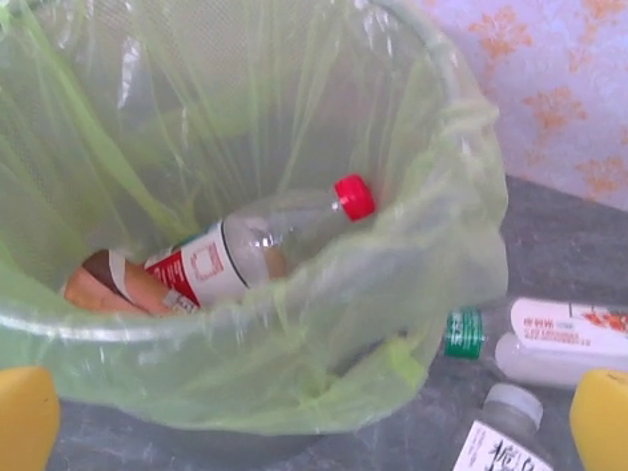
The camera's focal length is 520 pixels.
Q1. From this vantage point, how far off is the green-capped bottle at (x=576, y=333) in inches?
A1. 15.6

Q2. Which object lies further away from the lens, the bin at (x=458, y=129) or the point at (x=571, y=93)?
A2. point at (x=571, y=93)

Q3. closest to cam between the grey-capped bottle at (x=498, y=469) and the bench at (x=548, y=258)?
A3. grey-capped bottle

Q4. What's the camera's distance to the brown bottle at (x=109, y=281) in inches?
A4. 13.0

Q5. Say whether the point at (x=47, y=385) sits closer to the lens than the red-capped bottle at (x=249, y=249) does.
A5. yes

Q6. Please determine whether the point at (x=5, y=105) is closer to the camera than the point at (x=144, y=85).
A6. yes

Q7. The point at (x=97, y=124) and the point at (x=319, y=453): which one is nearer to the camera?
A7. point at (x=97, y=124)

